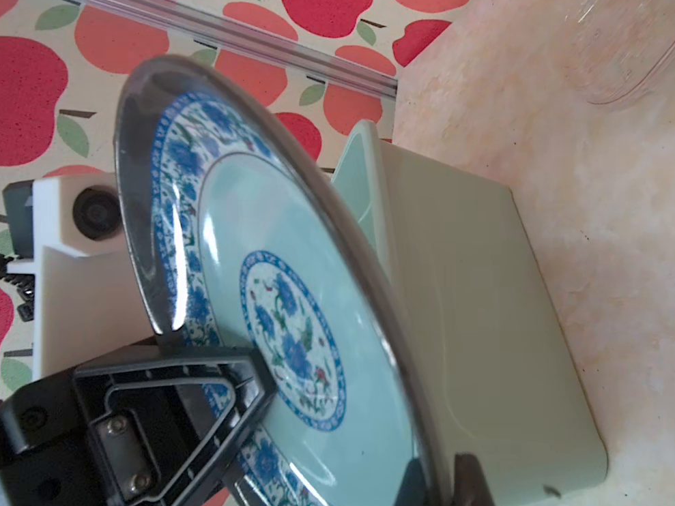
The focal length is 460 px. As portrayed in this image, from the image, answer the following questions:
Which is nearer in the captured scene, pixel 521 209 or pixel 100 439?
pixel 100 439

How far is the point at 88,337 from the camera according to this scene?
0.735 ft

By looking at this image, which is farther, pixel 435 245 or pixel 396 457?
pixel 435 245

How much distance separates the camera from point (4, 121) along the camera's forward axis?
0.789 metres

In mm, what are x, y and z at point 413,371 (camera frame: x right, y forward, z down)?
(14, 83, 20)

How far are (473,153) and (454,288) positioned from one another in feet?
0.956

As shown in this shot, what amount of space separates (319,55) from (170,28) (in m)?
0.255

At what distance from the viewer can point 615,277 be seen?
352mm

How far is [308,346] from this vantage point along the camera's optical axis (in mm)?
144

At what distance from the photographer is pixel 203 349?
17.8 cm

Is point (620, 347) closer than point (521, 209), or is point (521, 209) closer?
point (620, 347)

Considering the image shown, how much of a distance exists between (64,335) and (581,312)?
370 mm

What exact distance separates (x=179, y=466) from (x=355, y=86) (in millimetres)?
864

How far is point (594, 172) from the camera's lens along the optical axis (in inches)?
15.19

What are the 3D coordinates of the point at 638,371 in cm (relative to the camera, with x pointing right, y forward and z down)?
(23.7, 32.4, 8.9)

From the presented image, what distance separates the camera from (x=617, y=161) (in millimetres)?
360

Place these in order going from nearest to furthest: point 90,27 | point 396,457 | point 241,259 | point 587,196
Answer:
point 396,457
point 241,259
point 587,196
point 90,27

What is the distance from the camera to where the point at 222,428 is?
17.6cm

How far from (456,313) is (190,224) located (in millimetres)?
240

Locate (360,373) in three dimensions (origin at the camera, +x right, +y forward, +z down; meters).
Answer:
(0.008, 0.127, 0.030)

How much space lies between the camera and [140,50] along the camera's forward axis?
0.850 metres

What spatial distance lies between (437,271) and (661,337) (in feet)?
0.589

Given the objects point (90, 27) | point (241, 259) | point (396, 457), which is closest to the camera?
point (396, 457)
